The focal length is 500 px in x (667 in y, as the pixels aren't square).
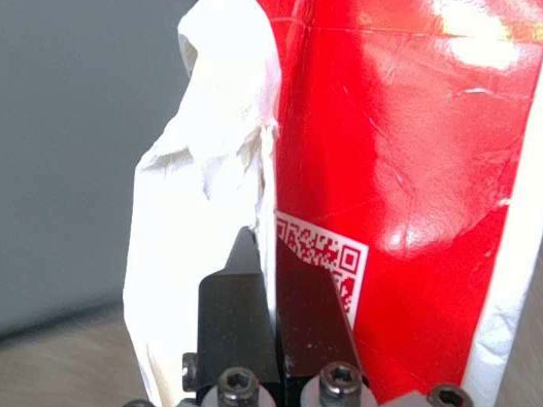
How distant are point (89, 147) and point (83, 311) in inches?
6.95

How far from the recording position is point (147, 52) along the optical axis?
0.380 m

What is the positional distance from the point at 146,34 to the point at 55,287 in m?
0.246

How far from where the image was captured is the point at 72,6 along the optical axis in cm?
34.8

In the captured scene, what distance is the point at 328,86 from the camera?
160 mm

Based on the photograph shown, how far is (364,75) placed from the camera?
0.157 metres

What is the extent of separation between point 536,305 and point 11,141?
48.7 cm

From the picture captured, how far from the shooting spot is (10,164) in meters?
0.406

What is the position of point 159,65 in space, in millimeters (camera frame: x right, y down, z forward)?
(-88, -80, 388)

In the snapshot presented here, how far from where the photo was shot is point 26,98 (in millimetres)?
377

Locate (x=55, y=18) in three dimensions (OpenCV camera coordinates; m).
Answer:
(-0.154, -0.099, 0.348)

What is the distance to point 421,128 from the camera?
15.0 centimetres

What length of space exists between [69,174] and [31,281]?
0.126 m

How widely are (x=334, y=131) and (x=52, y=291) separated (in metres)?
0.437

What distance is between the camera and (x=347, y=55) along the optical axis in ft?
0.521

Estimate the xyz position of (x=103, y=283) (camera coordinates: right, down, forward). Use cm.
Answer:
(-17.9, 6.3, 51.7)

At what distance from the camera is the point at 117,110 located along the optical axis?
40.1 cm
